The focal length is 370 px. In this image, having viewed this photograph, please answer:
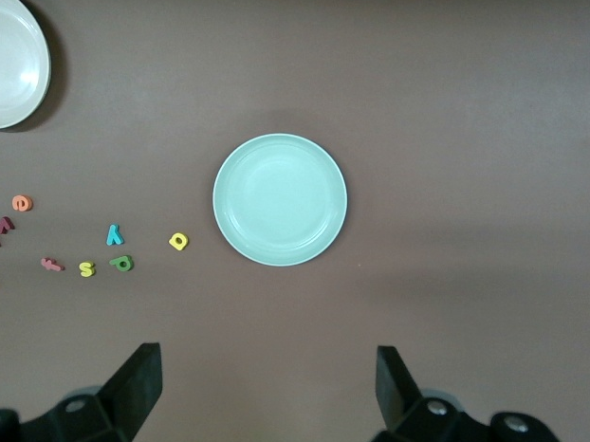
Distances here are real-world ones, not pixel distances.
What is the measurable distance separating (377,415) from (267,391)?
0.642ft

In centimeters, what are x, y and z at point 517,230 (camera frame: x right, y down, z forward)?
(34.5, 1.5, 56.4)

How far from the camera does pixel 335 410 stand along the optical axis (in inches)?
24.95

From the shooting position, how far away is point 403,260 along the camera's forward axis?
580 millimetres

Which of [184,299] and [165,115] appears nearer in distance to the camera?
[165,115]

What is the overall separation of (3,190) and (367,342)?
638 mm

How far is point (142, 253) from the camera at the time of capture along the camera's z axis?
0.594 m

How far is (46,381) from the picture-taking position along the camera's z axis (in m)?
0.645

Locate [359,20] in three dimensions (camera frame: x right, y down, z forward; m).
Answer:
(0.092, -0.285, 0.517)

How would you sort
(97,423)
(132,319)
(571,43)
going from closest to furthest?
(97,423)
(571,43)
(132,319)

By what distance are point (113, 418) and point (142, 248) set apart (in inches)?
20.31

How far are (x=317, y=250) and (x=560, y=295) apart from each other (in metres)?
0.398

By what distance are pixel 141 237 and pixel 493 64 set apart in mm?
592

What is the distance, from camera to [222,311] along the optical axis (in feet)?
1.993

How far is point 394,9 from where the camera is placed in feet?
1.683

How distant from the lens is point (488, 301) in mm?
587

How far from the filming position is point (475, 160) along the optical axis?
0.547 meters

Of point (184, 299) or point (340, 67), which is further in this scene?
point (184, 299)

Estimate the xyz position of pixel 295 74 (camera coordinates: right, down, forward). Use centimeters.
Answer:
(0.1, -21.4, 53.4)

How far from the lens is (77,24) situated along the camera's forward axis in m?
0.532

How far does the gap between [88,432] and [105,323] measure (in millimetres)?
601

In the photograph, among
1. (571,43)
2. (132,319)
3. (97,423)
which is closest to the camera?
(97,423)

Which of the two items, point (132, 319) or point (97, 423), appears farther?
point (132, 319)
